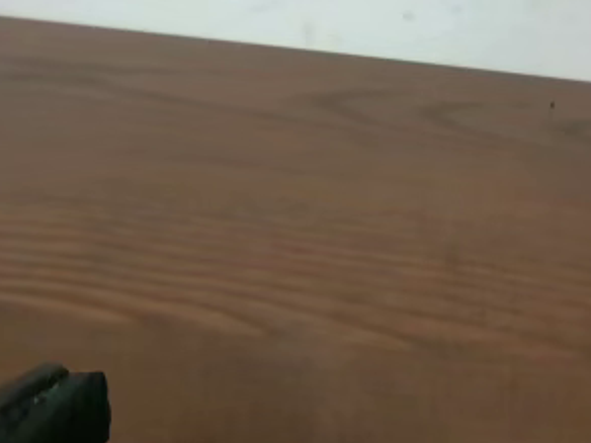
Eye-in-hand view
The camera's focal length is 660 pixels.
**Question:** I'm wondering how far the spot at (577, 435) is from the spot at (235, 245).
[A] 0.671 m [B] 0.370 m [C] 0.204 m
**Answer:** C

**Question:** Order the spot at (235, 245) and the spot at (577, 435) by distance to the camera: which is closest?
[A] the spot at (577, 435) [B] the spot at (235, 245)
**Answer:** A

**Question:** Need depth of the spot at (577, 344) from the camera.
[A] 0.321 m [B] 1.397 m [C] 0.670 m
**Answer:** A

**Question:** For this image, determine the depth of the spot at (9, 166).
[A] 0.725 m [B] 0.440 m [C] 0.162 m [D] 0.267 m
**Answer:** B

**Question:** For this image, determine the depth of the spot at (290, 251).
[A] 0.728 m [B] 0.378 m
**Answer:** B

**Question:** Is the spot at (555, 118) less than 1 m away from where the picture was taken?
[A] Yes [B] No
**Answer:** A

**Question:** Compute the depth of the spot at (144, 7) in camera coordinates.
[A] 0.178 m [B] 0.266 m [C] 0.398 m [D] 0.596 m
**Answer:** D

